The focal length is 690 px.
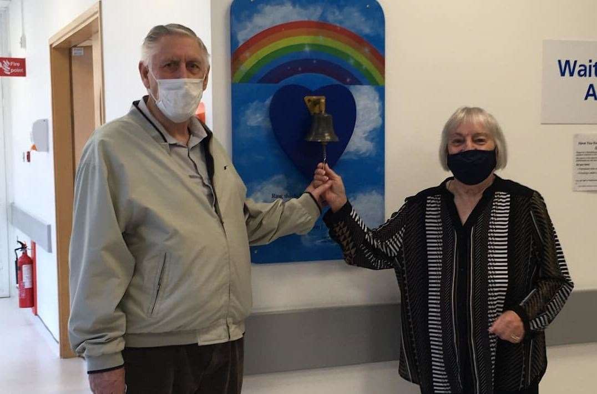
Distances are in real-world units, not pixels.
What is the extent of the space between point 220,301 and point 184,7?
3.70 ft

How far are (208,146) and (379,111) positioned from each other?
71 centimetres

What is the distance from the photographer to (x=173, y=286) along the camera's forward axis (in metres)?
1.76

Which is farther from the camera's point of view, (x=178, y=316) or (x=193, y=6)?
(x=193, y=6)

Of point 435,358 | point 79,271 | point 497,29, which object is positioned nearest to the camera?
point 79,271

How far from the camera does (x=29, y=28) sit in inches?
228

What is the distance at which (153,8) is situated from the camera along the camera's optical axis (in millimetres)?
2729

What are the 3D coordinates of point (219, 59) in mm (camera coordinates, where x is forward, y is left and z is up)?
(2166, 250, 436)

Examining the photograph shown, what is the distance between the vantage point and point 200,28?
225 cm

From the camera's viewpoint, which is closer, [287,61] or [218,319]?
[218,319]

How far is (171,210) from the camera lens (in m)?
1.77

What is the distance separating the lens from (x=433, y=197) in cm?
218

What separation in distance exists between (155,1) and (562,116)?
5.40ft

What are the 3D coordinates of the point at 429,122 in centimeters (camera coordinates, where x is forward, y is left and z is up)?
(245, -47, 27)

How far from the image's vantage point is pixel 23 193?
21.2 feet

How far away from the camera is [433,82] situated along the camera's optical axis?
8.02ft

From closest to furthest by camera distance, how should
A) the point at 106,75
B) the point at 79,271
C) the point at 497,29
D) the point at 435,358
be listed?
1. the point at 79,271
2. the point at 435,358
3. the point at 497,29
4. the point at 106,75

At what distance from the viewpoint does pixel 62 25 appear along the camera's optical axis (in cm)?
446

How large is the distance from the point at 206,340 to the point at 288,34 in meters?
1.01

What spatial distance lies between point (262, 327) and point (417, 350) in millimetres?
502

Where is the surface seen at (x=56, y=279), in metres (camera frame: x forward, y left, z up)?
(4.81, 1.70, -0.58)

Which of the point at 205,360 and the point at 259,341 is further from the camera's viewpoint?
the point at 259,341

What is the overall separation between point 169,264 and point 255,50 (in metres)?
0.80
